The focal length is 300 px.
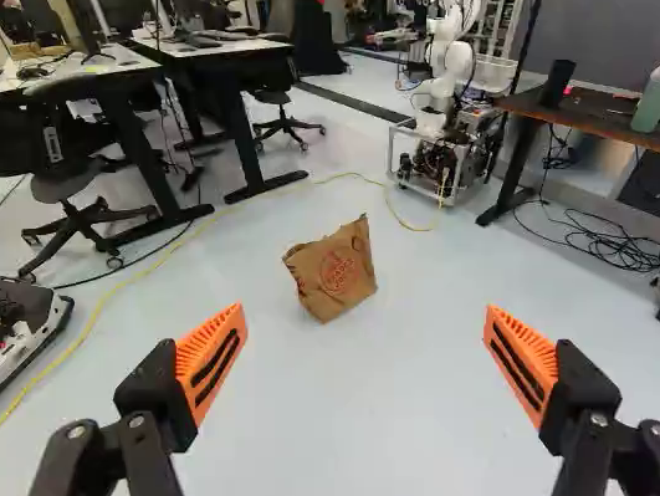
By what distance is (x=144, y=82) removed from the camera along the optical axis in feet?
3.887

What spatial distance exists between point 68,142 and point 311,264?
114.3cm

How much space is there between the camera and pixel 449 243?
1488 mm

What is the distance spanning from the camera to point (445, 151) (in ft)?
5.208

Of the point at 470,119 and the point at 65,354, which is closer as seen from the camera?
the point at 65,354

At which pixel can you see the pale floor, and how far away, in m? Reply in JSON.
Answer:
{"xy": [368, 439], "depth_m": 0.871}

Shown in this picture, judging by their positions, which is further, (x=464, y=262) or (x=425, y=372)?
(x=464, y=262)

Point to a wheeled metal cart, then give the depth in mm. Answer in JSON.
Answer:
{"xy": [434, 165], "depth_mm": 1720}

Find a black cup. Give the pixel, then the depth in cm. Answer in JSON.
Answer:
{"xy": [559, 85], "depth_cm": 108.5}

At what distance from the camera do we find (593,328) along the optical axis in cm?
104.1

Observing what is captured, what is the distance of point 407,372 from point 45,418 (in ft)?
3.836

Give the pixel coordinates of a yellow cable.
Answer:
(95,313)

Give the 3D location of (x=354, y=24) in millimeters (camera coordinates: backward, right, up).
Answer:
(-6400, 549, 4827)

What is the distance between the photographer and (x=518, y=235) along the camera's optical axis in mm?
1488

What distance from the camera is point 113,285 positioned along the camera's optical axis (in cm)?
146.5

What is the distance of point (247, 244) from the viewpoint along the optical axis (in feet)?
5.301

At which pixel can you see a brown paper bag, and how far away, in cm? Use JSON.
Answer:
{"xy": [334, 269], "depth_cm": 116.2}

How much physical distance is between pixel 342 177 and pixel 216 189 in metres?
0.839

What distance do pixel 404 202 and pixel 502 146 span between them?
0.746m

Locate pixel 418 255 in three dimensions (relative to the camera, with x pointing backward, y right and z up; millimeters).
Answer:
(-1438, 440, -37)

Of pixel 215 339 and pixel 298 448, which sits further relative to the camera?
pixel 298 448

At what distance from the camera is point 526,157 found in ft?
4.673
